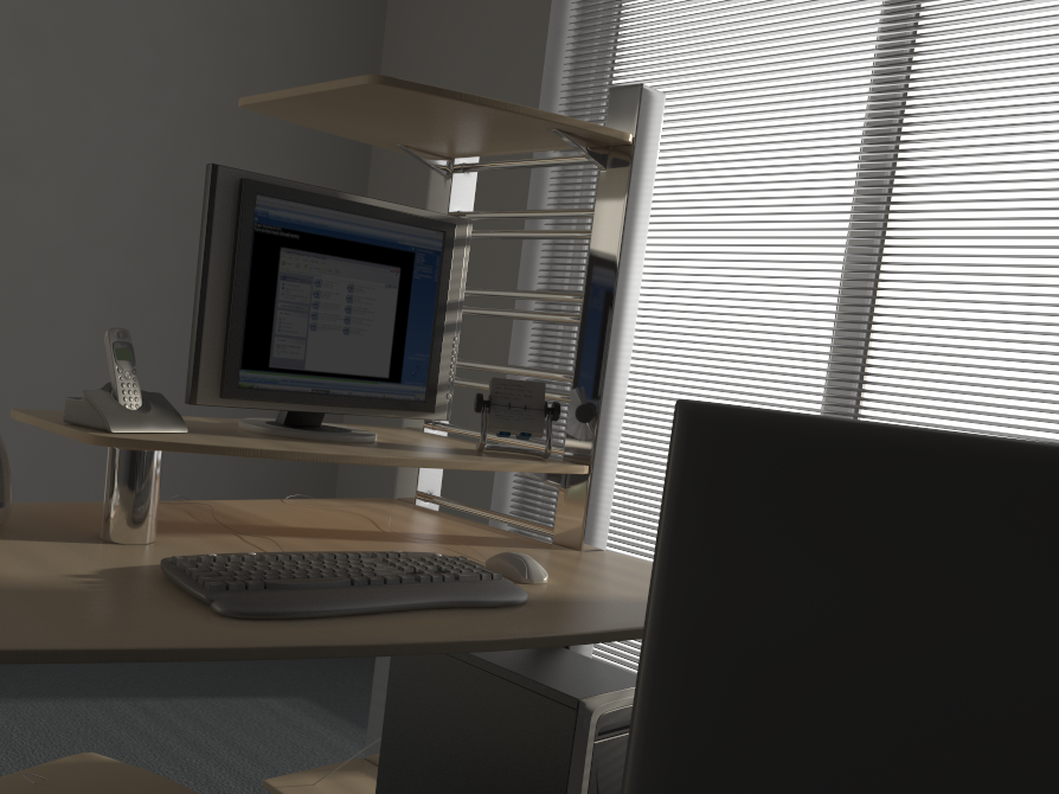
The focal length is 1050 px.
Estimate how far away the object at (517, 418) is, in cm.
190.9
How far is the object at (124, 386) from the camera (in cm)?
160.3
